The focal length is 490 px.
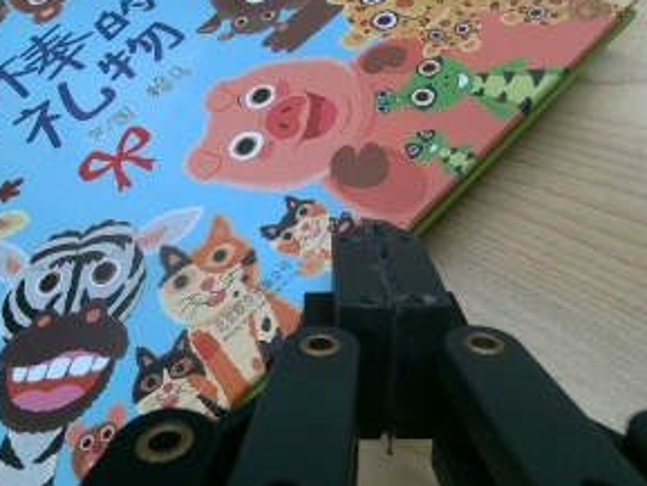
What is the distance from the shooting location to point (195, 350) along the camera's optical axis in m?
0.108

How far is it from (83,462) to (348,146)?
93mm

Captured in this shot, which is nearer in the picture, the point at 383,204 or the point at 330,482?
the point at 330,482

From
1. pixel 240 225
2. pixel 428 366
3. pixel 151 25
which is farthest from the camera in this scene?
pixel 151 25

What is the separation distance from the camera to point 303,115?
0.446 feet

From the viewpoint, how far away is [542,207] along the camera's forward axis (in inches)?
5.05

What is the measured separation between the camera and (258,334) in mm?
107

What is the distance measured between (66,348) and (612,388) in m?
0.124

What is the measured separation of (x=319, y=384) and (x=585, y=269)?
0.087 metres

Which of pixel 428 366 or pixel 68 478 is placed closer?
pixel 428 366

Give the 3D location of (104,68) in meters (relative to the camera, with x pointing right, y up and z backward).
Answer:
(-0.076, 0.061, -0.169)

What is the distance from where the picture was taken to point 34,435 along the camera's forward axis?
10.7 centimetres

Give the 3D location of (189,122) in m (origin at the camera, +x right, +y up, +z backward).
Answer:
(-0.040, 0.036, -0.145)

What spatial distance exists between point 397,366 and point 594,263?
73mm

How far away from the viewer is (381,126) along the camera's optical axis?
0.127 meters

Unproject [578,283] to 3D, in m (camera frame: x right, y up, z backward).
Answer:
(0.062, -0.010, -0.116)

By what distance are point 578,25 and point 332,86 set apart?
6.8cm

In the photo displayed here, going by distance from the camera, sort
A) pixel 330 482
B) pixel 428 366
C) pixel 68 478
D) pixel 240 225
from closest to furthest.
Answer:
pixel 330 482 → pixel 428 366 → pixel 68 478 → pixel 240 225

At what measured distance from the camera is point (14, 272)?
13.2 centimetres

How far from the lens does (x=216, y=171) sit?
13.3 cm

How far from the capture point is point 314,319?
82mm

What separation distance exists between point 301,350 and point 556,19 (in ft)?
0.394
